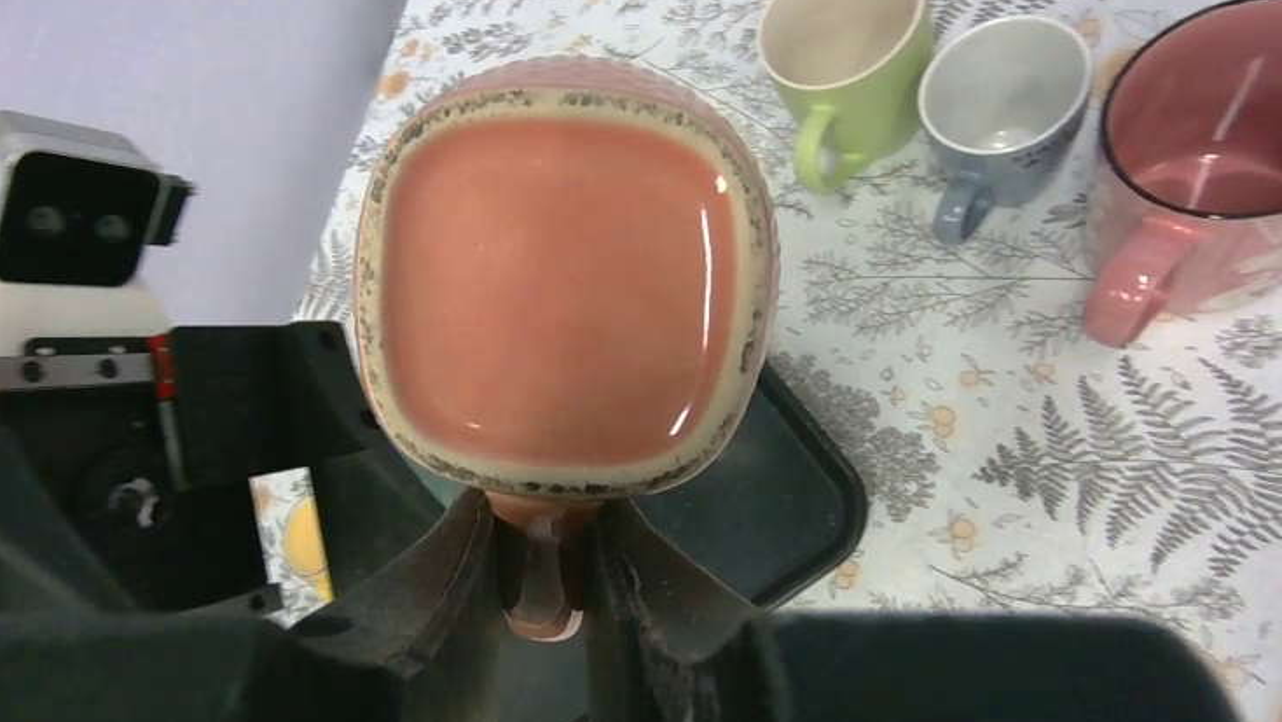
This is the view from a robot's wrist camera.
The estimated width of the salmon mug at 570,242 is 0.05 m.
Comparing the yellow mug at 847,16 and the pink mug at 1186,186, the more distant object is the yellow mug.
